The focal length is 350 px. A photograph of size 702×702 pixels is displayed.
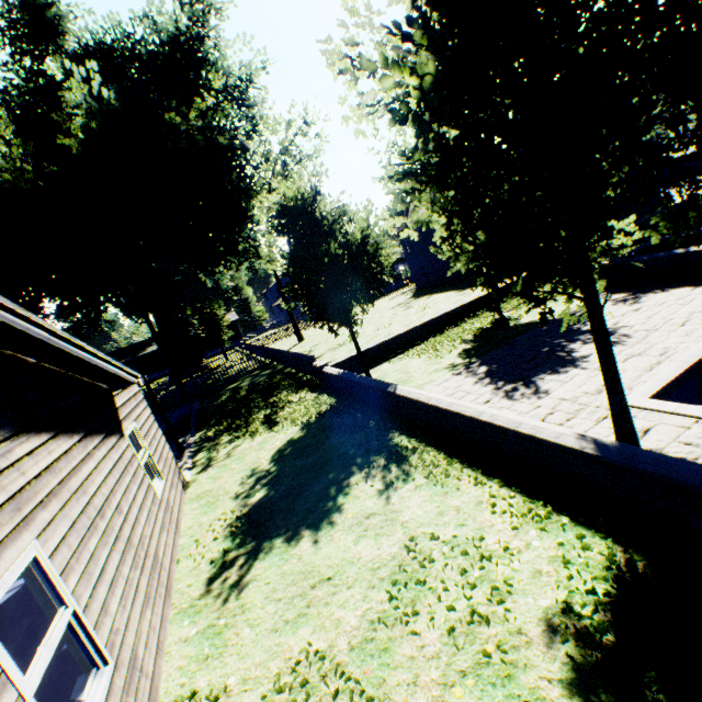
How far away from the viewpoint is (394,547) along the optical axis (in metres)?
5.11

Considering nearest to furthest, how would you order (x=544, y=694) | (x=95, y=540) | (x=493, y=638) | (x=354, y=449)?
(x=544, y=694) → (x=493, y=638) → (x=95, y=540) → (x=354, y=449)

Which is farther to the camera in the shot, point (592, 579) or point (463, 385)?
point (463, 385)

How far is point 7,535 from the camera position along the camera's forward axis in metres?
3.08

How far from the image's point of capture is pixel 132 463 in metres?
6.74

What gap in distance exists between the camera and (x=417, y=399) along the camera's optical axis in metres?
8.01

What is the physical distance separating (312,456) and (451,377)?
4.77m

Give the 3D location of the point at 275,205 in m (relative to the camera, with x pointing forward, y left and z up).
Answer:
(11.28, 2.41, 4.67)

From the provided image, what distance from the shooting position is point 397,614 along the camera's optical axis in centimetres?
412

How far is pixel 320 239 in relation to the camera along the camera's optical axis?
1133 centimetres

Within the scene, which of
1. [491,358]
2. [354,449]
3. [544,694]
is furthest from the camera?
[491,358]

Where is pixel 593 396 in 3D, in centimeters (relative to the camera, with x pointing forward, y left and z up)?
(695, -481, -90)

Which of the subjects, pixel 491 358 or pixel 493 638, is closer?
pixel 493 638

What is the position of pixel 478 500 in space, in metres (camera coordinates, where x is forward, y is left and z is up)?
(5.40, -1.97, -2.30)

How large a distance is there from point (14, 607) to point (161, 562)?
4277 mm

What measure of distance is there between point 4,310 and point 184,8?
136ft

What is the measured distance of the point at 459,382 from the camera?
10117 millimetres

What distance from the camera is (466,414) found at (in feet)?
21.3

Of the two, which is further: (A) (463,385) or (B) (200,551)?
(A) (463,385)

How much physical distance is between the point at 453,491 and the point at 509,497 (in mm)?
901

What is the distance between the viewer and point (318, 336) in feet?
108

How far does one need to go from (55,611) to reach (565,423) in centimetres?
757

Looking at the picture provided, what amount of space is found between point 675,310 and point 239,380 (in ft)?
75.7
